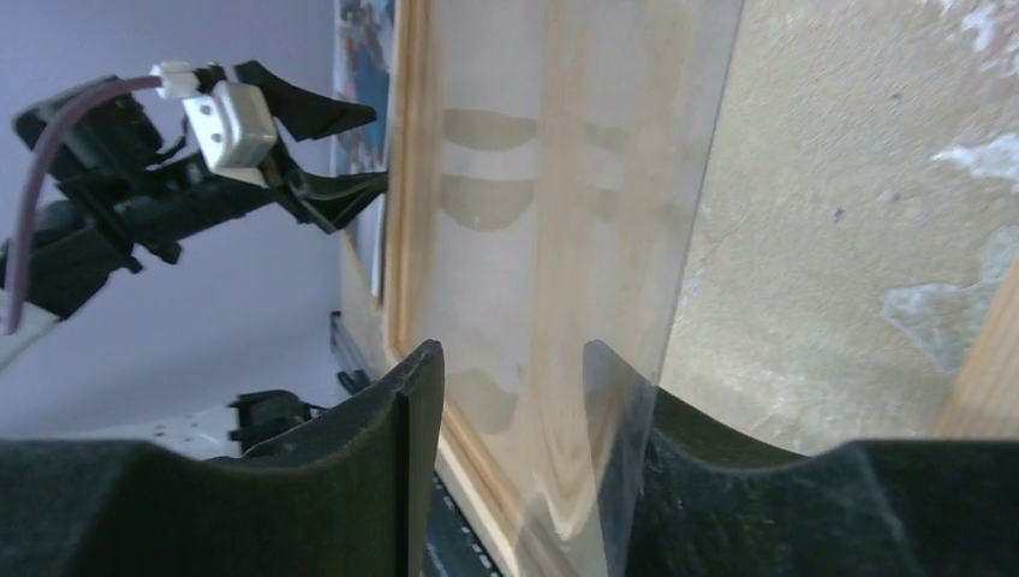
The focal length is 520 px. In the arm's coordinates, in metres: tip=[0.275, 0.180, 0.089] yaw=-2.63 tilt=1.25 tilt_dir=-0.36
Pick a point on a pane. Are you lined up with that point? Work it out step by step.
Pane: pixel (567, 99)
Where the gripper would land if lowered vertically: (708, 331)
Error right in the picture ≈ -0.083 m
Error up in the picture ≈ 0.102 m
Picture right, in the arm's axes = (cos(yaw), sin(yaw)) = (cos(-2.63), sin(-2.63)) = (-0.872, -0.490)
Picture up, in the arm's axes = (-sin(yaw), cos(yaw)) = (0.490, -0.872)
Move = error right × picture right + error up × picture up = -0.083 × (-0.872, -0.490) + 0.102 × (0.490, -0.872) = (0.122, -0.048) m
New position = tip + move = (0.275, 0.180) + (0.122, -0.048) = (0.397, 0.132) m
Distance to move = √(0.122² + (-0.048)²) = 0.131 m
Lined up (within 0.02 m)? 0.131 ≥ 0.02, so no
